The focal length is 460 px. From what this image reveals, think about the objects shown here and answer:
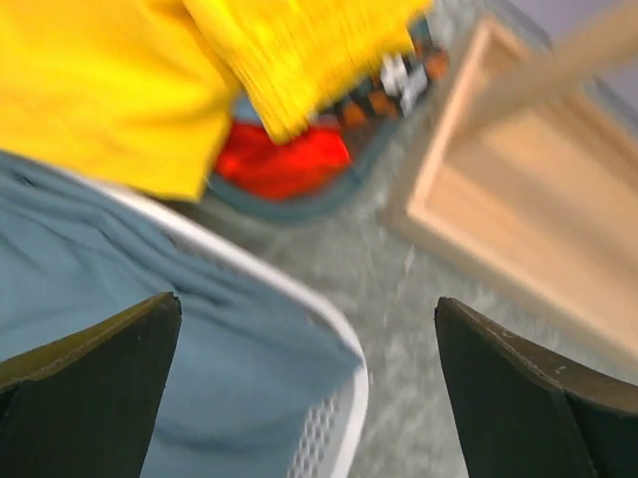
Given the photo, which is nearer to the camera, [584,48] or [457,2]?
[584,48]

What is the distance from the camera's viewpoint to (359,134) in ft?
1.14

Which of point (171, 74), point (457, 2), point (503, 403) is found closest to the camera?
point (503, 403)

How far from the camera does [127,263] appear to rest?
29.3 cm

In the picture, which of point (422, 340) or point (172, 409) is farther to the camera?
point (422, 340)

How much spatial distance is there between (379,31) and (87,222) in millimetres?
222

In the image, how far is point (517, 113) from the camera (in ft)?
1.21

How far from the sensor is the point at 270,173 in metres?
0.33

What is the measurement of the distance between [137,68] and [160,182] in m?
0.06

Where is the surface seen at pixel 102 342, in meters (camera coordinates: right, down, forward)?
(-0.047, 0.023, 0.099)

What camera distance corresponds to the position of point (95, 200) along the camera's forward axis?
27.3 centimetres

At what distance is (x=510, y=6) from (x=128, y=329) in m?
0.61

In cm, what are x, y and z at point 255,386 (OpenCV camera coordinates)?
(-4.4, 10.2, 31.4)

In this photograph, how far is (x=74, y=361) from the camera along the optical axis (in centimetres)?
8.8

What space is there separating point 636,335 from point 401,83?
0.46 metres

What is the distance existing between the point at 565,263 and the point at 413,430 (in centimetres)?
26.8

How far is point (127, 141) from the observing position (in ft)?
0.82

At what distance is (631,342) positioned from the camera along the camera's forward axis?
481mm

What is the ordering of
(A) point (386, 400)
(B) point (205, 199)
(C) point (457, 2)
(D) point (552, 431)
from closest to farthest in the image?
(D) point (552, 431) < (B) point (205, 199) < (A) point (386, 400) < (C) point (457, 2)

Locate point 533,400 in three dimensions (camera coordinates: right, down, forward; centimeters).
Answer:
(3.8, 2.9, 7.9)

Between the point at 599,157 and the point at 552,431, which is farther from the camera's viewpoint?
the point at 599,157

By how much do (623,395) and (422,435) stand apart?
0.40 meters

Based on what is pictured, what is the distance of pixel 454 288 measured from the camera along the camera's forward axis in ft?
1.52
